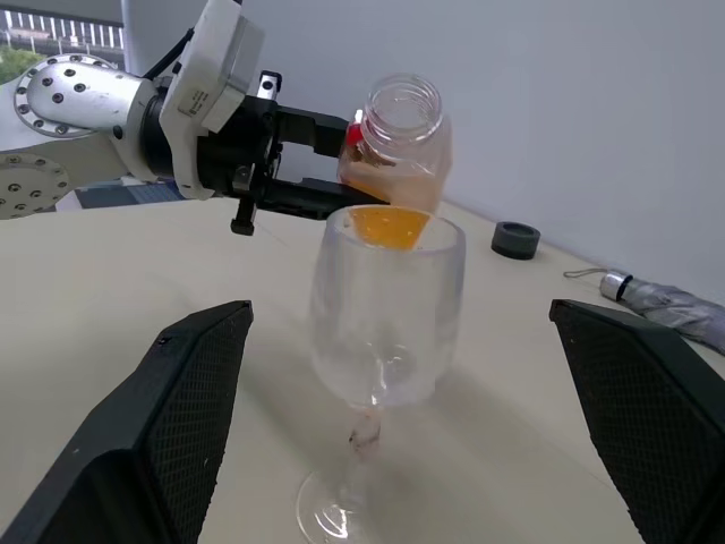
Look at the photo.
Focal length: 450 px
> The point at (130, 109) or the point at (578, 359): which one is nearer the camera?
the point at (578, 359)
> Give me the range from the camera to the point at (303, 194). Use mm.
about 245 mm
> Give me the range from the camera to the point at (273, 193). Use mm.
about 248 mm
> Estimate the camera's range to the point at (48, 168). Use mm.
about 247 mm
> I need to know which of the point at (467, 481) and the point at (651, 468) is farther from the camera.
the point at (467, 481)
